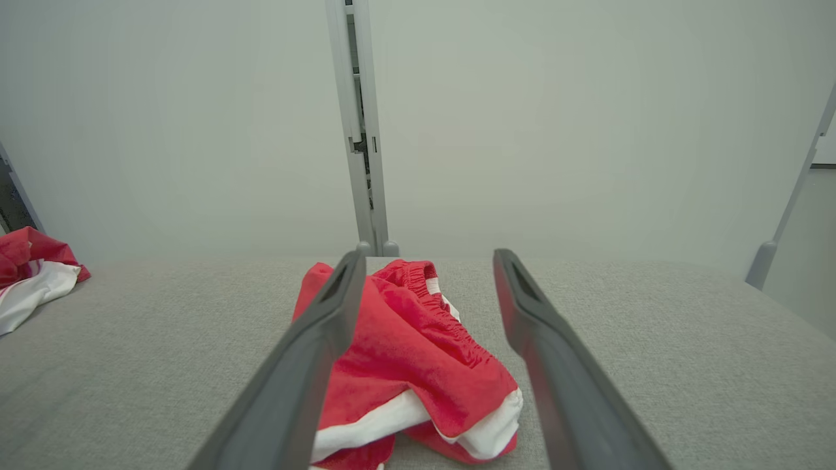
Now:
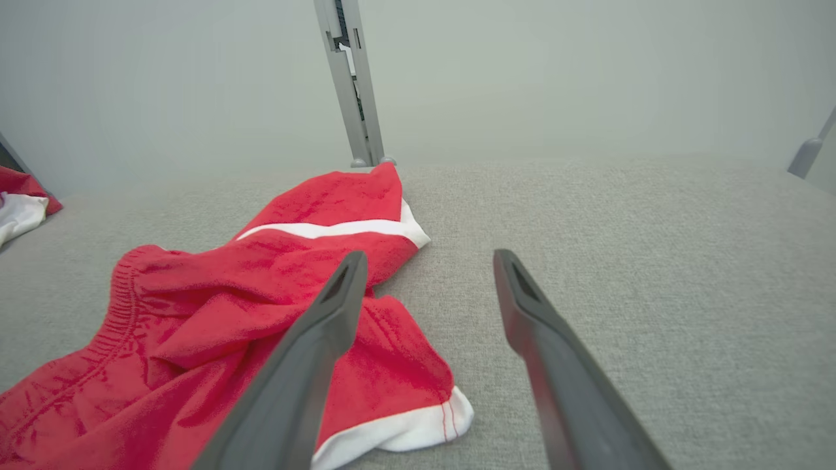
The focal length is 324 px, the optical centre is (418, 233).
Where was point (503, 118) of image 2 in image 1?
[496, 216]
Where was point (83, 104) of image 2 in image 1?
[113, 177]
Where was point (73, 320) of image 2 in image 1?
[116, 394]
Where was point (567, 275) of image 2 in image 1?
hidden
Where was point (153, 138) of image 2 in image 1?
[174, 212]
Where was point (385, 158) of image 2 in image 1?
[389, 242]
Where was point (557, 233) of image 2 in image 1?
hidden
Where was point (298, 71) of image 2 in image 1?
[319, 166]
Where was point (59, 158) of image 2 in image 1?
[76, 222]
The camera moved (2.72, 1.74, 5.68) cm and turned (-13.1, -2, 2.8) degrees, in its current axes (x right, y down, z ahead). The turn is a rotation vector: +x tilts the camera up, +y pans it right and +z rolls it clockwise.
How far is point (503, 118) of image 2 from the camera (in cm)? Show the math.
Same point in image 1: (496, 216)
Lens distortion: small
Without the rotation = (496, 216) rotated by (13.1, 2, -2.8) degrees = (509, 135)
Disparity in y = 135 - 118 = 17 px
Pixels from centre = 135 - 233 = -98 px
Depth = (focal length × move down - pixels from centre × move ahead) / disparity = (324 × 1.74 - (-98) × 5.68) / 17 = (563.76 - (-556.64)) / 17 = 1120.4 / 17 = 65.9 cm
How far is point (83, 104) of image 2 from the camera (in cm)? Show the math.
Same point in image 1: (113, 177)
Lens distortion: too large to triangulate
Estimated depth ≈ 73.8 cm
